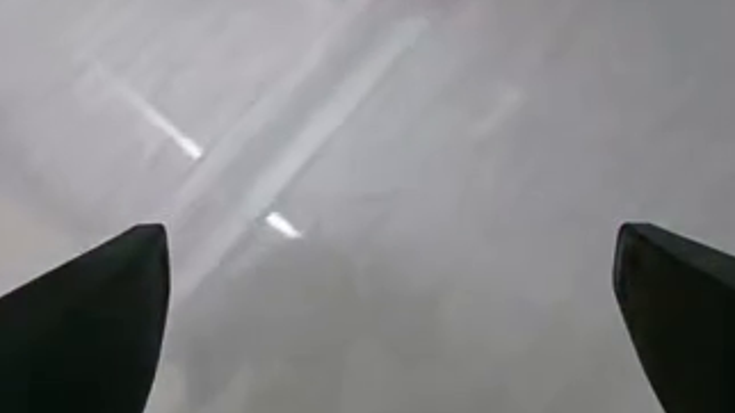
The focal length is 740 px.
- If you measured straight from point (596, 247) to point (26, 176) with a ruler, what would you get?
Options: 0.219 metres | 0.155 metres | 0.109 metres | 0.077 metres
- 0.219 metres
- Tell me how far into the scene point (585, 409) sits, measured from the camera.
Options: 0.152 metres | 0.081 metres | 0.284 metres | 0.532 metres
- 0.284 metres
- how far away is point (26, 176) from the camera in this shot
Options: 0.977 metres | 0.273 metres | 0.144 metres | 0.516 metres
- 0.273 metres
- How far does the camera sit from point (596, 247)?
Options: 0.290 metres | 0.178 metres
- 0.290 metres
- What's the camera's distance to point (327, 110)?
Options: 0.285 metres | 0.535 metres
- 0.285 metres
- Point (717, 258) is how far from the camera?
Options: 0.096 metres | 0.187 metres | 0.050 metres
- 0.096 metres
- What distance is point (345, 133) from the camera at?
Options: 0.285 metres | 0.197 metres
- 0.285 metres
